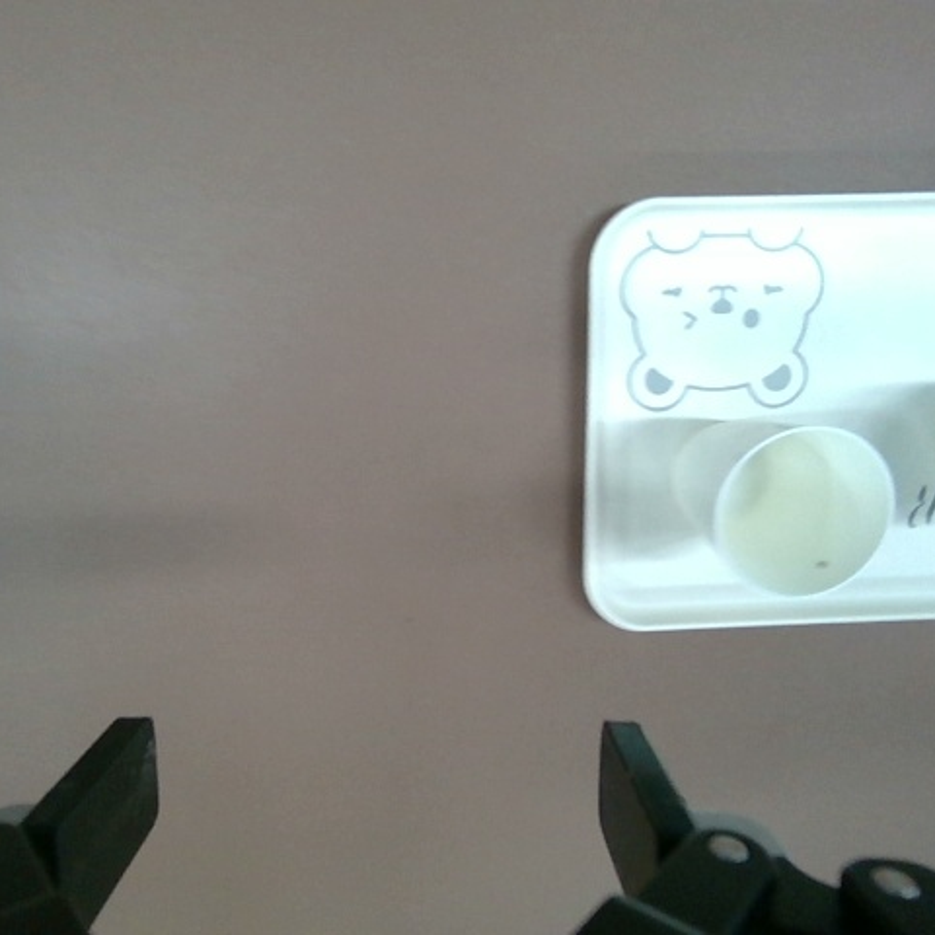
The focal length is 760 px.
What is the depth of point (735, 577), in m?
0.409
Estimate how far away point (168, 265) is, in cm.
37.1
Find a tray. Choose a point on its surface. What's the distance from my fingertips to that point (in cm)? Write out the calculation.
Where the fingertips would meet: pixel (377, 761), depth ~ 16.4 cm
Tray: pixel (875, 310), depth ~ 38.2 cm
Ahead = object depth - fingertip depth = 38.2 - 16.4 = 21.8 cm
Right of the fingertips ~ 24.0 cm
Down from the fingertips ~ -14.7 cm
Distance = sqrt(ahead**2 + right**2 + down**2) = sqrt(21.8**2 + 24.0**2 + (-14.7)**2) = 35.6 cm
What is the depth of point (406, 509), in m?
0.400
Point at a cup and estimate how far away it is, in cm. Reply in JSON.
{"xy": [793, 505], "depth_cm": 38.9}
